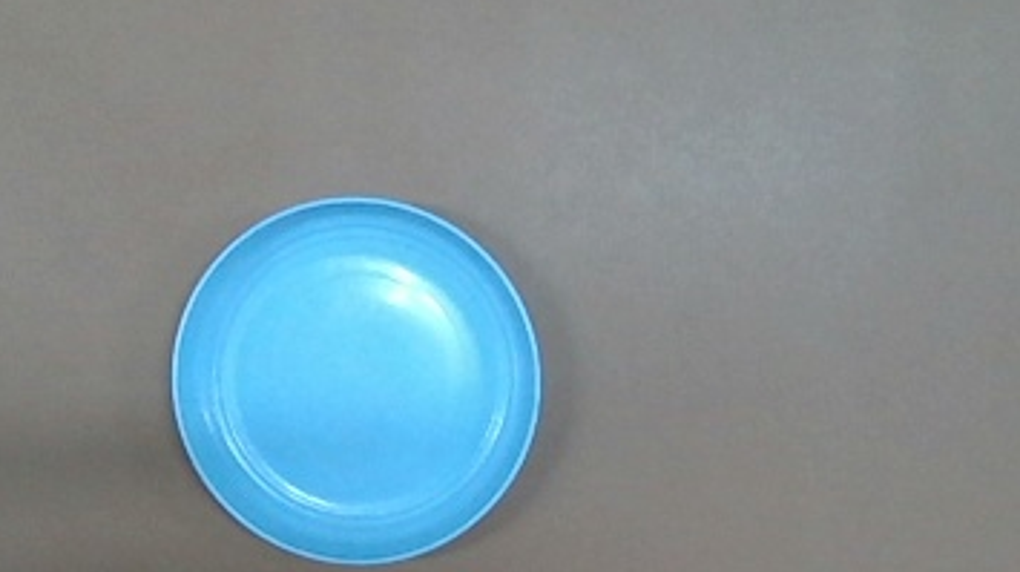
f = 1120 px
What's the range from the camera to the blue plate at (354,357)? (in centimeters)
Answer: 60.9 centimeters
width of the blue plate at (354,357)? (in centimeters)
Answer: 19.6 centimeters
